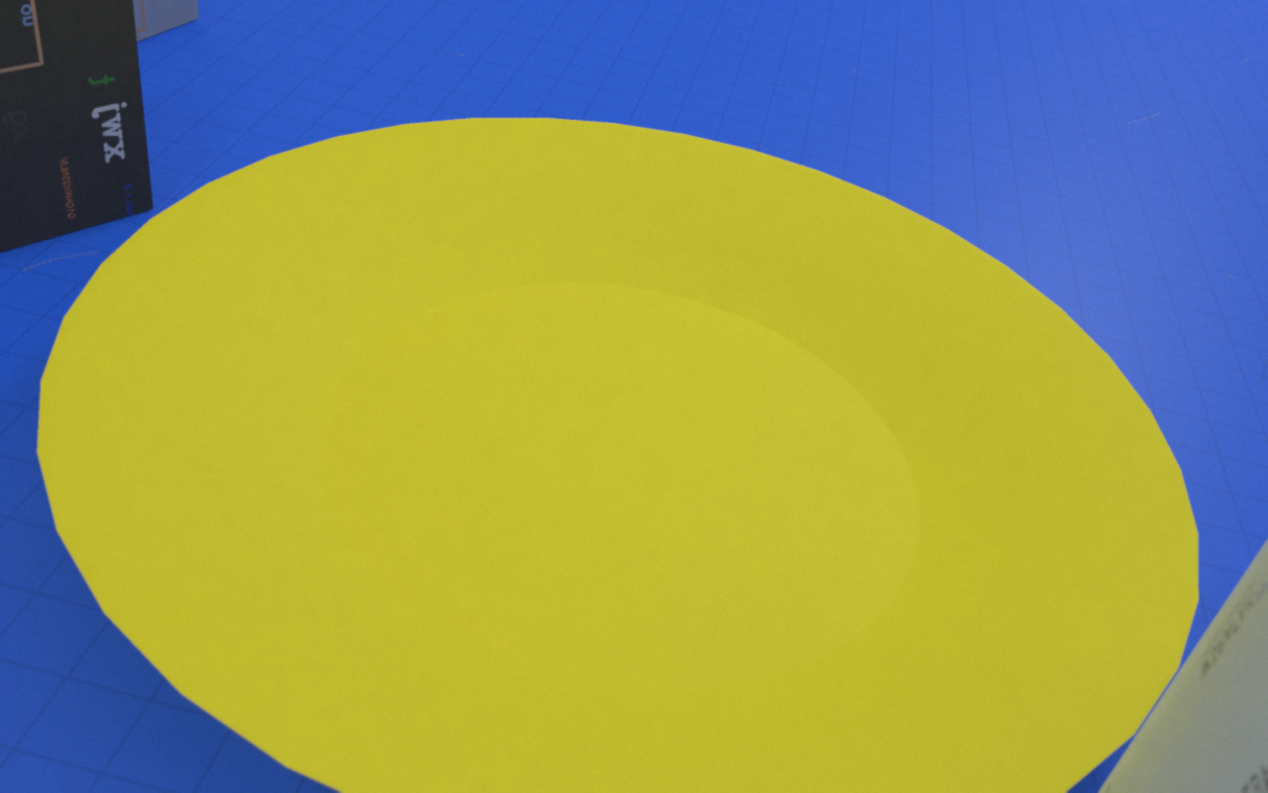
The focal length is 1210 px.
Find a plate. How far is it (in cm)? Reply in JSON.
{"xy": [612, 476], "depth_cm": 23.9}
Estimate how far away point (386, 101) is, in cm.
36.2
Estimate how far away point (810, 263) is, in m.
0.30
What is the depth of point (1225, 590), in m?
0.25
